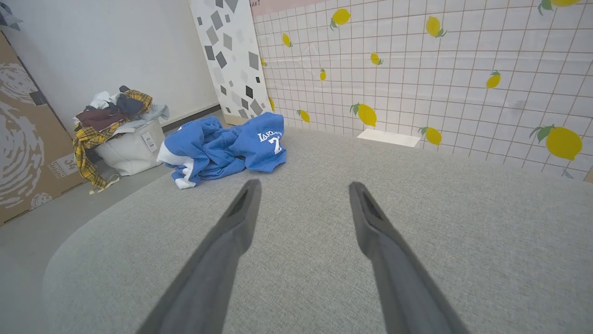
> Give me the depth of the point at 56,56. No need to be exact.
47in
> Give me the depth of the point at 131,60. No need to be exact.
57in
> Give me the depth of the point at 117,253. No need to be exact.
11in
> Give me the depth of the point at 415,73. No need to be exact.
29in
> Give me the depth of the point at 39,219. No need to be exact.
43in
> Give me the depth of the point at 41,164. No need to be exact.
44in
